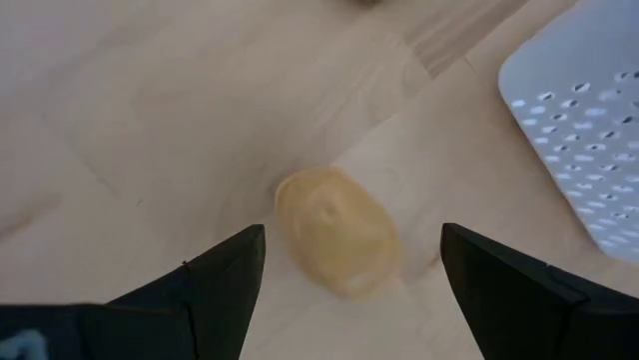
Tell me whether the point at (562, 224) is closer to the camera than the point at (274, 283). -> nope
How far off is the point at (401, 40) from whoever took this picture? Reply in plain English. -> Along the camera's viewing axis, the point at (401, 40) is 0.161 m out.
Which one's nearer, the point at (484, 275) or the point at (456, 28)? Reply in plain English. -> Of the point at (484, 275) and the point at (456, 28), the one in front from the camera's view is the point at (484, 275).
The point at (562, 224) from the point at (563, 171), distance? Reply in plain English. -> The actual distance between the point at (562, 224) and the point at (563, 171) is close to 0.040 m.
Is the point at (563, 171) nearer than 0.07 m to the camera or not? -> nope
What is the distance between the point at (456, 28) and the point at (401, 40), measured point to point? Reply in plain English. -> distance from the point at (456, 28) to the point at (401, 40) is roughly 0.031 m
